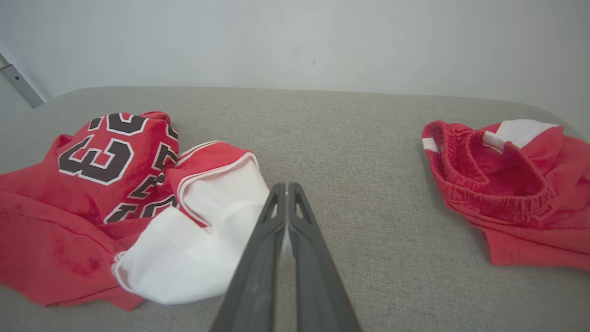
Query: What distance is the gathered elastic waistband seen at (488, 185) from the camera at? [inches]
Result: Approx. 7.5 inches
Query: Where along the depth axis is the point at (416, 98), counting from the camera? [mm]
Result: Approx. 369 millimeters
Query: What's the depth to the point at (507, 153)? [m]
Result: Approx. 0.186 meters
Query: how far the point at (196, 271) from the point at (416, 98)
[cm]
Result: Approx. 39.3 centimeters
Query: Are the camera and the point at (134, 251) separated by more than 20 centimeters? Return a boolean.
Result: False
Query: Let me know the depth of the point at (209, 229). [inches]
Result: Approx. 4.9 inches
